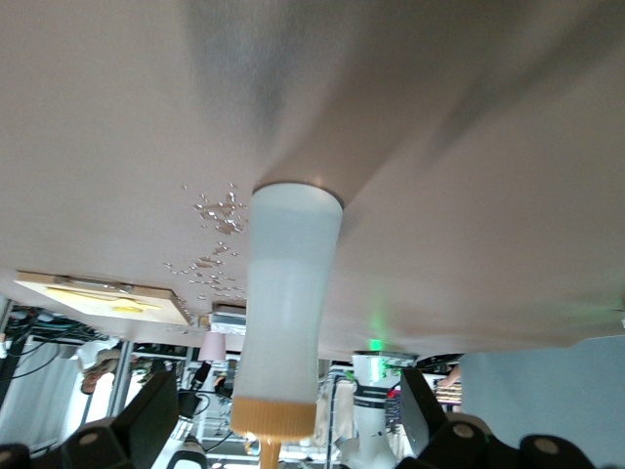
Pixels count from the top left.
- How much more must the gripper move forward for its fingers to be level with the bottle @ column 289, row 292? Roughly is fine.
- 8 cm in the pointing direction.
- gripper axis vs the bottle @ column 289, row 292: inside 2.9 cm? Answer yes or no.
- yes
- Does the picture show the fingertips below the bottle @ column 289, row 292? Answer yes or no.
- Yes.
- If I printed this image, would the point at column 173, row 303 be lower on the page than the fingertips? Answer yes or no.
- No.
